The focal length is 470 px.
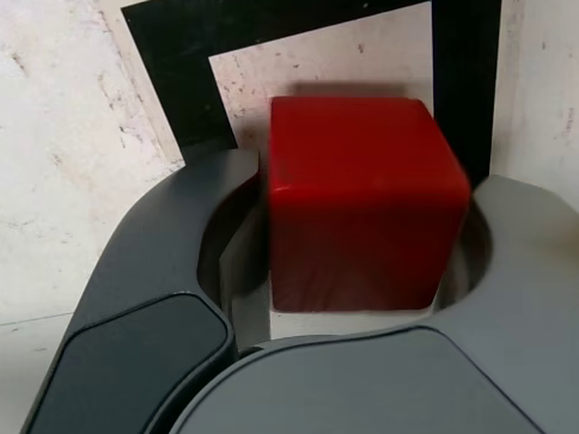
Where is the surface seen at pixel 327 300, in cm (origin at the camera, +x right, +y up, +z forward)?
(0.9, -2.0, 11.2)

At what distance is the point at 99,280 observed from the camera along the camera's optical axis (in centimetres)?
8.0

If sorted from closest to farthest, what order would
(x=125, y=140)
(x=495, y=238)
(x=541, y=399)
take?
(x=541, y=399), (x=495, y=238), (x=125, y=140)

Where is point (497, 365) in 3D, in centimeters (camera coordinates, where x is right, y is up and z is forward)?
(2.6, -1.9, 6.2)

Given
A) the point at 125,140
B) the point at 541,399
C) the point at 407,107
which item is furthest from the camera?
the point at 125,140

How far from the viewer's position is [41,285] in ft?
0.601

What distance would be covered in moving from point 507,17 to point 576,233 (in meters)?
0.073

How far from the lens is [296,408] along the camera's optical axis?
0.188 ft

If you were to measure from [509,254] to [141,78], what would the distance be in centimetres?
10.5

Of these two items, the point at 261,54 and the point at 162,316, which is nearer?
the point at 162,316

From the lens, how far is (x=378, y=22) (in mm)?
127

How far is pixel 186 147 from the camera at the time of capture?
148 mm

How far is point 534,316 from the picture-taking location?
68 millimetres

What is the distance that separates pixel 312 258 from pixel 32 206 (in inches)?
4.36

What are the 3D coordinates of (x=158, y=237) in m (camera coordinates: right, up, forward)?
(-0.025, -0.004, 0.088)

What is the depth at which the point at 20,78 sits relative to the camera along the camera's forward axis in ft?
0.420

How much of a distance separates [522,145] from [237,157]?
9.9cm

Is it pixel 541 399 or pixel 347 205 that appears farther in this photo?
pixel 347 205

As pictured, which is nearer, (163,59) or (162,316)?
(162,316)

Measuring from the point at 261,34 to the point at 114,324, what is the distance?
89 mm

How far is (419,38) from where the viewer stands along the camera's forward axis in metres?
0.132

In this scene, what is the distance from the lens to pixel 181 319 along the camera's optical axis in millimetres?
72

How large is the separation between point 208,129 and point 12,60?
0.059m
